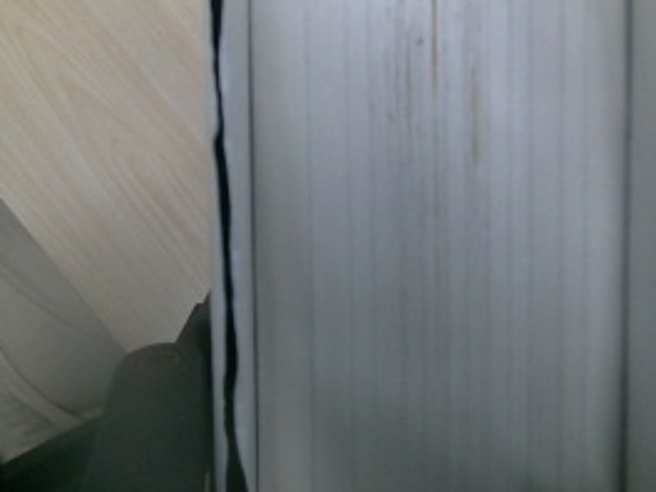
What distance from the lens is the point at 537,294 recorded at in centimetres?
6.0

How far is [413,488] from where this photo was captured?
0.211 ft

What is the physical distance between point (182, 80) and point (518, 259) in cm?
26.8

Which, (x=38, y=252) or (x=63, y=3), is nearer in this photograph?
(x=63, y=3)

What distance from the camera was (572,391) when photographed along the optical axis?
0.200ft

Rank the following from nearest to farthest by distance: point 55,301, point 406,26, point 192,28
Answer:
point 406,26, point 192,28, point 55,301

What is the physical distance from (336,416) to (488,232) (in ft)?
0.09

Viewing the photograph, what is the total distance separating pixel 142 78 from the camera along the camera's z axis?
0.29 meters

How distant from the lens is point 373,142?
6.0 cm

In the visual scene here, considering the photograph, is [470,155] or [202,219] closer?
[470,155]

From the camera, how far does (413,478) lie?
2.52 inches

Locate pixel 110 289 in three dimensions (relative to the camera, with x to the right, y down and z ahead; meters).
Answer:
(-0.122, 0.024, 0.306)

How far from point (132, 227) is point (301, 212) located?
262mm

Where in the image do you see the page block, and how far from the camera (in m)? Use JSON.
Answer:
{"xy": [446, 242], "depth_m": 0.061}

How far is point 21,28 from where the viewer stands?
298 mm

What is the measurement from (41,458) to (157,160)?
0.25m

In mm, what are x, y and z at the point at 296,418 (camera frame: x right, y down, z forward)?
(-4, 21, 65)

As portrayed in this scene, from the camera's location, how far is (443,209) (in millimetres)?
60
